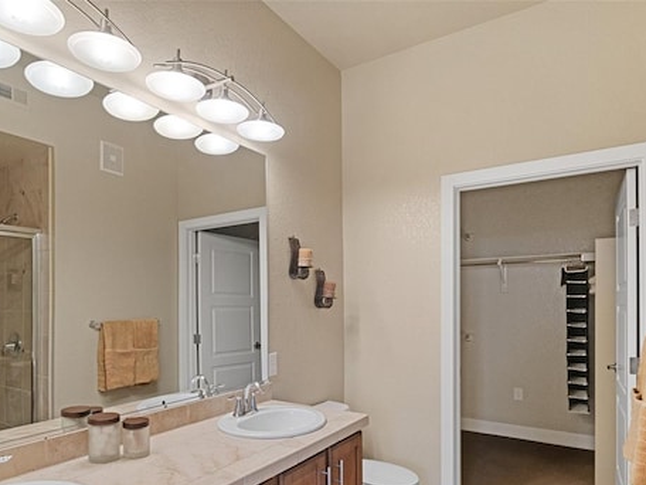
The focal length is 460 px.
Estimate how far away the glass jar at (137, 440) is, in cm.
155.7
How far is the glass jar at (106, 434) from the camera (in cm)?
151.2
